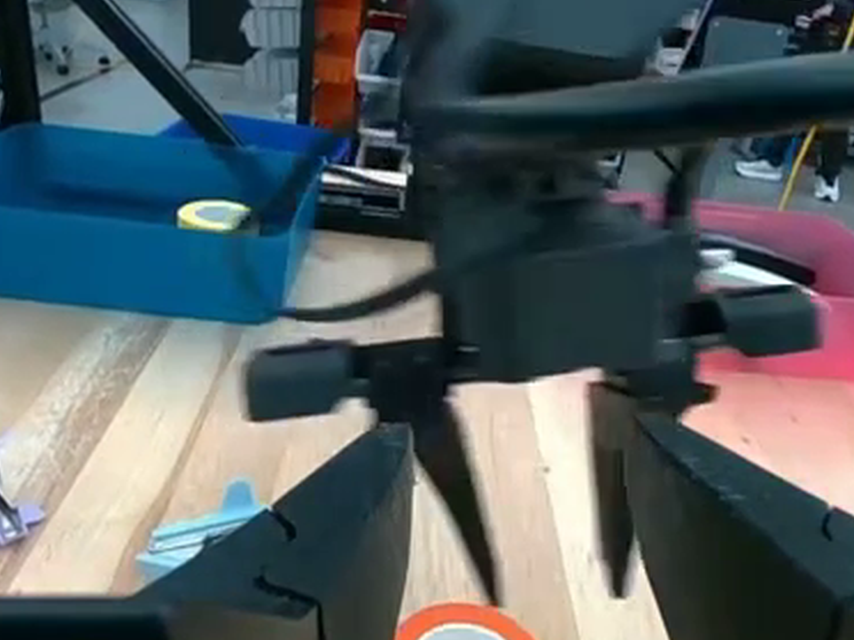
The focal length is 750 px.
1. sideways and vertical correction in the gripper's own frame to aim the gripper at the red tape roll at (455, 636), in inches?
0.3 inches left, then 6.3 inches down
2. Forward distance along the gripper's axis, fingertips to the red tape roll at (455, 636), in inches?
around 5.0 inches
